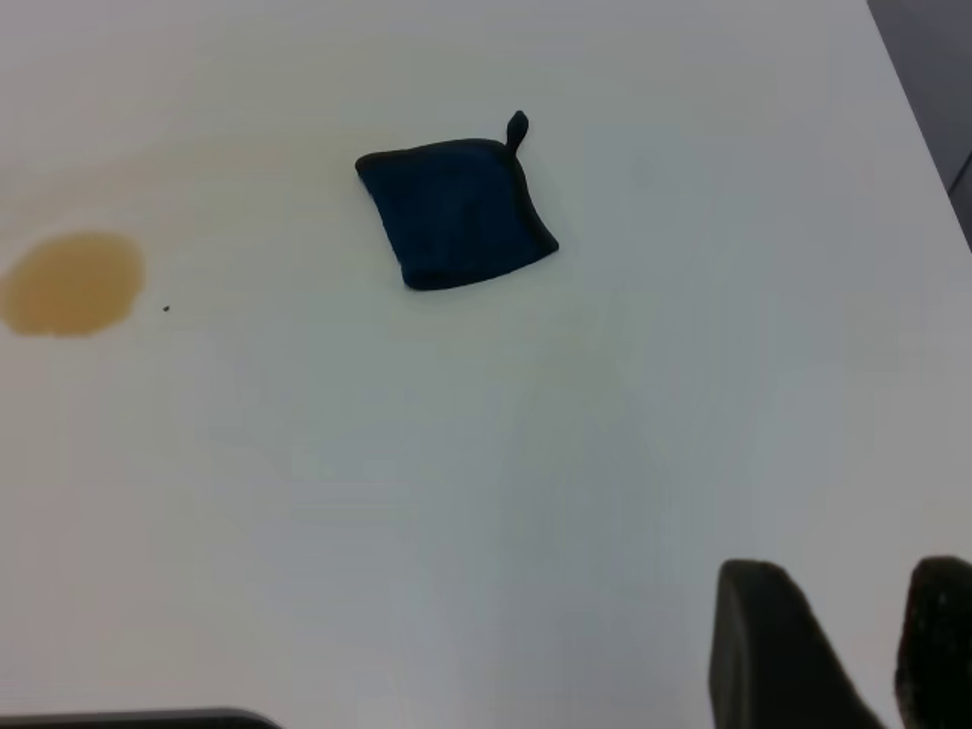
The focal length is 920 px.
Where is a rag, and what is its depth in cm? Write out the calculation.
Position in the image: (456, 213)
Edges: (384, 229), (527, 188)
Size in pixels = √((527 - 384)² + (229 - 188)²) = 149 px
True size ≈ 10.1 cm
Depth = focal length · true size / size in pixels = 920 · 10.1 / 149 = 62.4 cm
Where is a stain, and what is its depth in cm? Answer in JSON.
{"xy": [72, 283], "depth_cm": 59.2}
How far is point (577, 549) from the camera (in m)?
0.495
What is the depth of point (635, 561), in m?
0.491
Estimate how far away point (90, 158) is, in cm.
65.0
